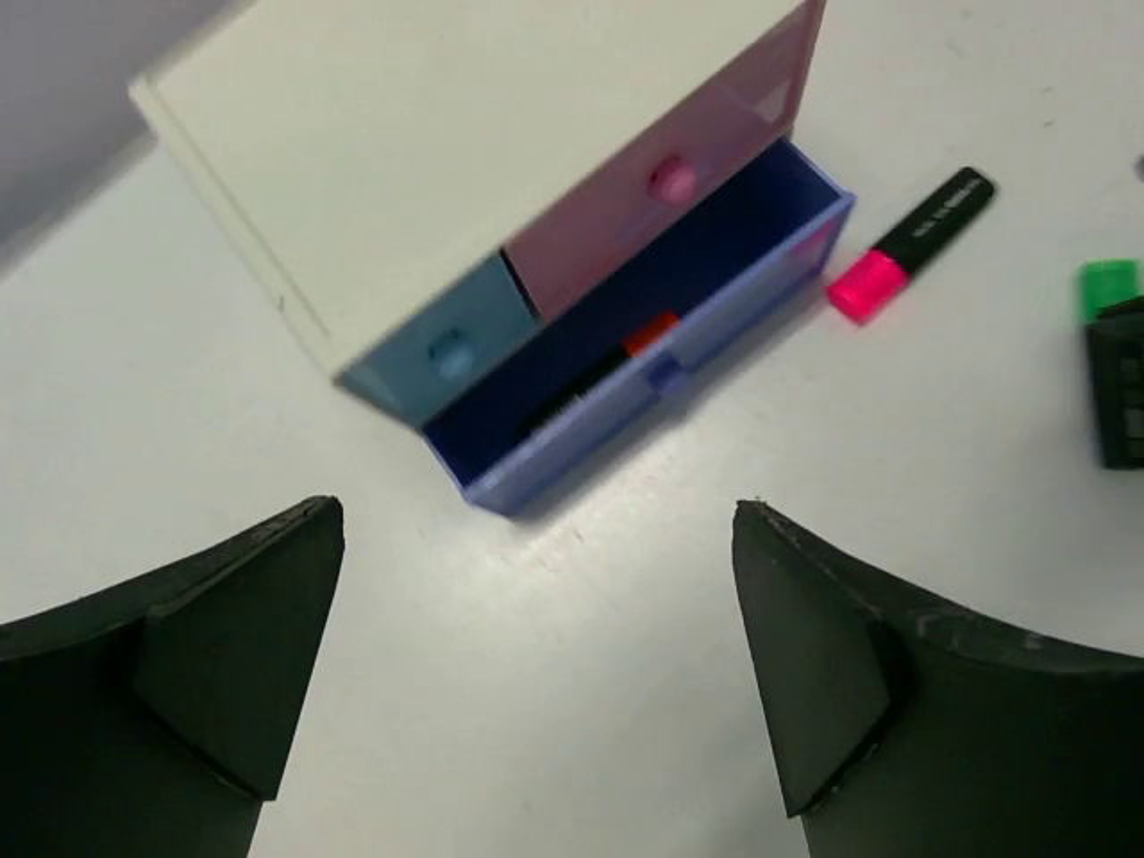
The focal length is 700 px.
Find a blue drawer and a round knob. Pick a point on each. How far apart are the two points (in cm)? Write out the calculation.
Blue drawer: at (478, 322), depth ≈ 27.7 cm
Round knob: at (672, 183), depth ≈ 28.1 cm
Offset across the image ≈ 9.6 cm
Depth offset = 28.1 - 27.7 = 0.4 cm
Total distance = √(offset across the image² + depth offset²) = √(9.6² + 0.4²) = 9.6 cm
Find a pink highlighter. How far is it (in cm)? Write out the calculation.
Position in the image: (926, 231)
Opposite edges: (840, 312), (985, 177)
Apparent size = √((985 - 840)² + (312 - 177)²) = 198 px
True size ≈ 10.7 cm
Distance from the camera = focal length × true size / apparent size = 700 × 10.7 / 198 = 37.8 cm
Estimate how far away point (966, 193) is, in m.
0.37
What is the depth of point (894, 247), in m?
0.37
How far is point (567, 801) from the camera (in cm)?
35.0
